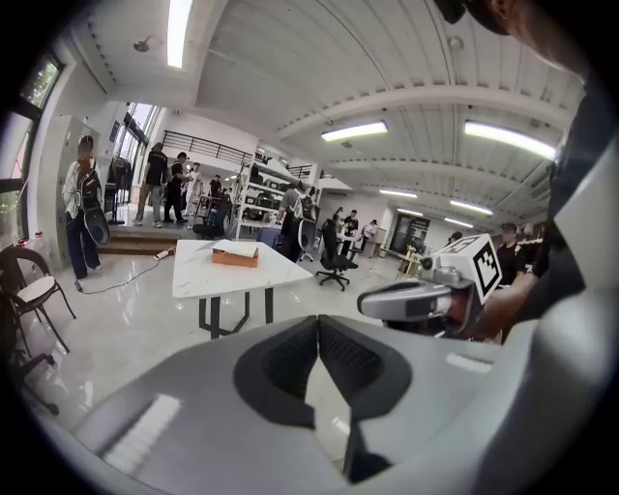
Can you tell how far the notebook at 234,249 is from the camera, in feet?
2.3
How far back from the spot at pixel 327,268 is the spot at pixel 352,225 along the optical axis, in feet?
6.7
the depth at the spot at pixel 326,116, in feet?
6.1
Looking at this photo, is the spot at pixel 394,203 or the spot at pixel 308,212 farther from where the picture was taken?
spot at pixel 394,203
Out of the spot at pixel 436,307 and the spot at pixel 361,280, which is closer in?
spot at pixel 436,307
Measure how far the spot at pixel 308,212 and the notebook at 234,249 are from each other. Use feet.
5.8
